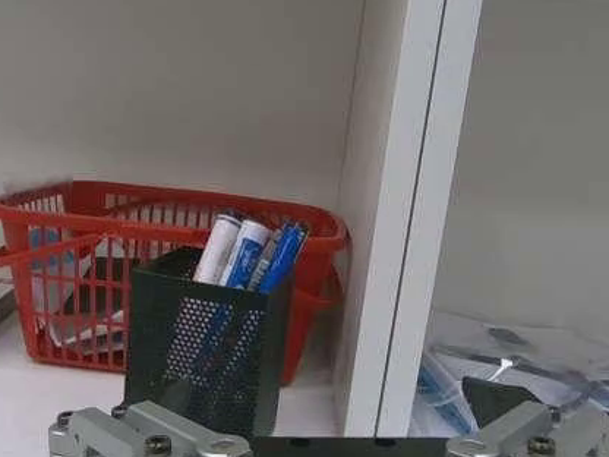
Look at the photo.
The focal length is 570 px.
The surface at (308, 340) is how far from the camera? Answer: ~50.9 cm
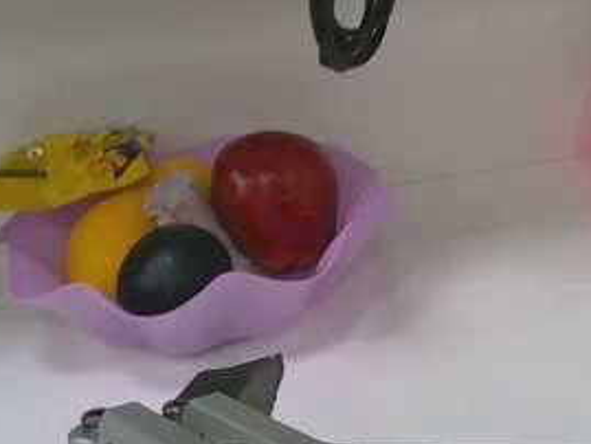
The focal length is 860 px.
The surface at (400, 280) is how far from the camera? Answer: ~51.5 cm
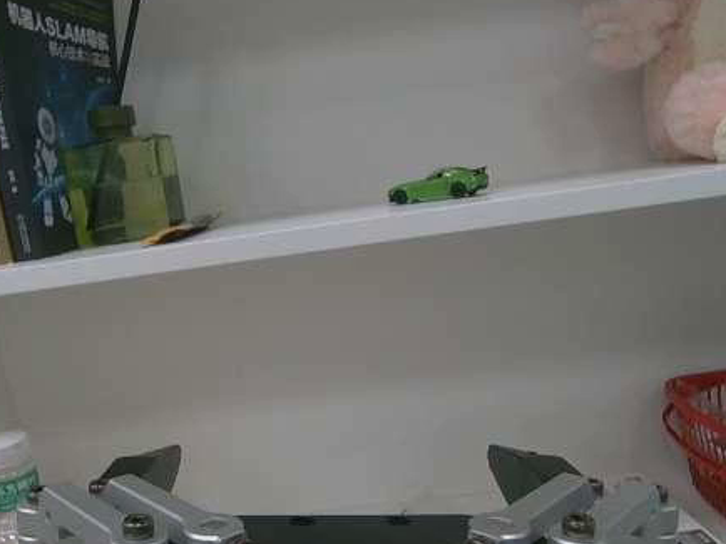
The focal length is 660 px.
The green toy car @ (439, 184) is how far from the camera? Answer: ~53.7 cm
